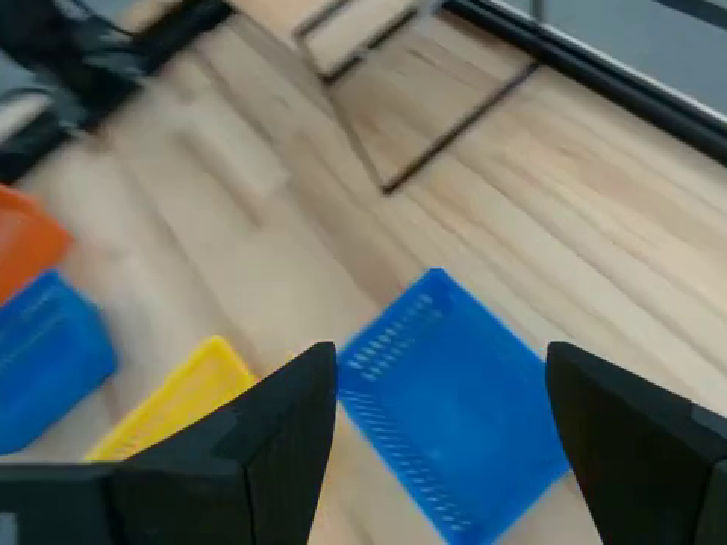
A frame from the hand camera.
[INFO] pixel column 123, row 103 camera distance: 672mm
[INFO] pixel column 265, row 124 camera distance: 562mm
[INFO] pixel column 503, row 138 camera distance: 446mm
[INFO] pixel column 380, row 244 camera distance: 442mm
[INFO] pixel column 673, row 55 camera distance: 1356mm
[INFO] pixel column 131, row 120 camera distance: 652mm
